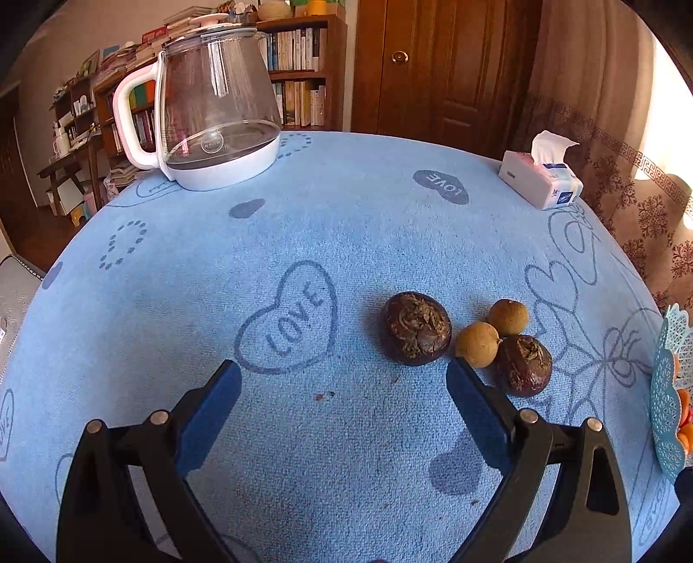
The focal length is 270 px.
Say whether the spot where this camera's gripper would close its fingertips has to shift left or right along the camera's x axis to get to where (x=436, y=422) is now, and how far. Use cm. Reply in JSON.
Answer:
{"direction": "right", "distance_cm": 4.8}

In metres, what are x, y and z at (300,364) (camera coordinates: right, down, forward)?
(-0.023, 0.042, 0.137)

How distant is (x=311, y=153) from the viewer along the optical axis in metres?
0.31

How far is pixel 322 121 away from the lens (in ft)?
3.19

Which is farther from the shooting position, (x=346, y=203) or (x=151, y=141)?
(x=151, y=141)

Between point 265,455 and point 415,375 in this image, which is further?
point 415,375

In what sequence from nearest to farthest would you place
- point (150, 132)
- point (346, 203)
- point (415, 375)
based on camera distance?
point (415, 375) → point (346, 203) → point (150, 132)

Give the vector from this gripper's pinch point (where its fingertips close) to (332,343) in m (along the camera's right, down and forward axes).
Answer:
(-0.006, -0.003, 0.016)

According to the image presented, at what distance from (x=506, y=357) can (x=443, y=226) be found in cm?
13.3

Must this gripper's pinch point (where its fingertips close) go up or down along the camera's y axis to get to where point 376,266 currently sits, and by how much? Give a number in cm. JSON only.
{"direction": "up", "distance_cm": 4.9}

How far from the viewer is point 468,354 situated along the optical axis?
12.9 centimetres

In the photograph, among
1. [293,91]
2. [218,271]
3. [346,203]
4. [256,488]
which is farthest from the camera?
[293,91]

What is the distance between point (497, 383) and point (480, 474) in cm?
5.5

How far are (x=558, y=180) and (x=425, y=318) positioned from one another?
1.011ft

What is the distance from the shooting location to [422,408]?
0.406 ft

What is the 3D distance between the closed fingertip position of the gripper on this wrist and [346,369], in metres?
0.01

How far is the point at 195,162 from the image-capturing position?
22.6cm

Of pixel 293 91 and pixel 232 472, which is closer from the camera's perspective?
pixel 232 472

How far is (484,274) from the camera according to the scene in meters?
0.19

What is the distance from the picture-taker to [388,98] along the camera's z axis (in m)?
1.00

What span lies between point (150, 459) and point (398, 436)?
0.355 ft

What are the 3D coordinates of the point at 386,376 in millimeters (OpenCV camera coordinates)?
(23, 48, 136)

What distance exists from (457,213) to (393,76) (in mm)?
1123

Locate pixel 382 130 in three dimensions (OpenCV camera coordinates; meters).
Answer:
(0.187, -0.755, 1.127)

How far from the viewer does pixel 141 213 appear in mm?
215

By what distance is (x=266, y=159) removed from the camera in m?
0.27

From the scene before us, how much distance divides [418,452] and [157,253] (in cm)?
23.1
